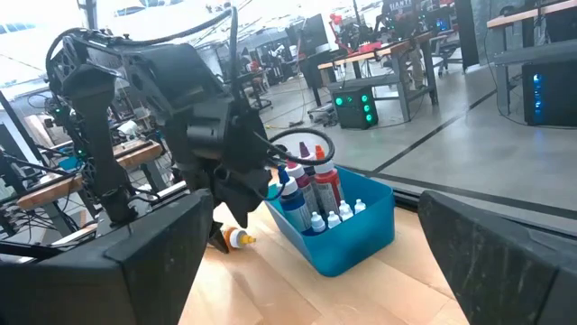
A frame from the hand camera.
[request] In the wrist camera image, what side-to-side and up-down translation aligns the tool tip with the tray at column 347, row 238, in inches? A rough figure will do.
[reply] 2 inches right; 6 inches down
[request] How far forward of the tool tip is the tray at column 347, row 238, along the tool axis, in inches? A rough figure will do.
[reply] 7 inches
